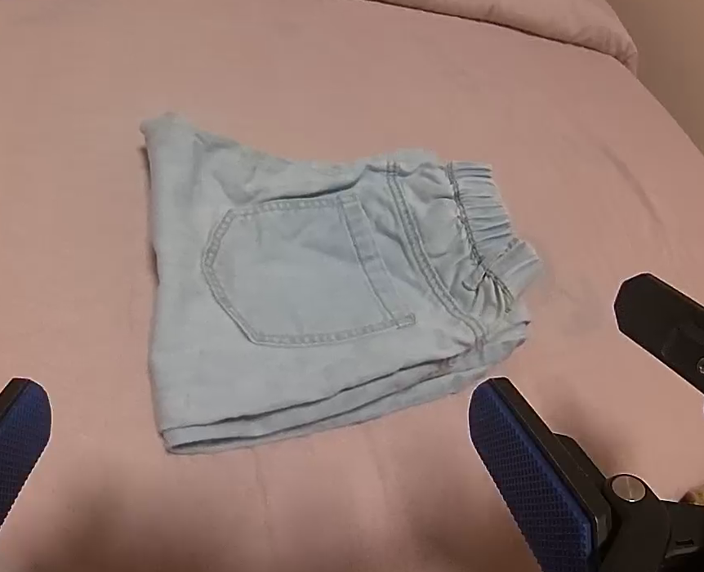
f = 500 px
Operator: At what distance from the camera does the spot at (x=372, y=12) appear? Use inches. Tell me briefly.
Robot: Roughly 22 inches.
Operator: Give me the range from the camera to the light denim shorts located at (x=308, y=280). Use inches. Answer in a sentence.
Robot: That's 12 inches.
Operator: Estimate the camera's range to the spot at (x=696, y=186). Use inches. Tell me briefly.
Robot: Approximately 23 inches.
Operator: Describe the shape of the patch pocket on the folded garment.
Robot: The pocket is five-sided, with a straight opening at one end and a point at the other.
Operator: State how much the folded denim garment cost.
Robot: I can't tell from the photo how much the garment cost.
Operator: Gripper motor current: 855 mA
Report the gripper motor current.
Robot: The gripper motor current is 855 mA.
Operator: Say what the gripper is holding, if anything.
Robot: It isn't holding anything.
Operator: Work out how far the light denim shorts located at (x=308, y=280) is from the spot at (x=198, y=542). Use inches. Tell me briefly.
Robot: 6 inches or so.
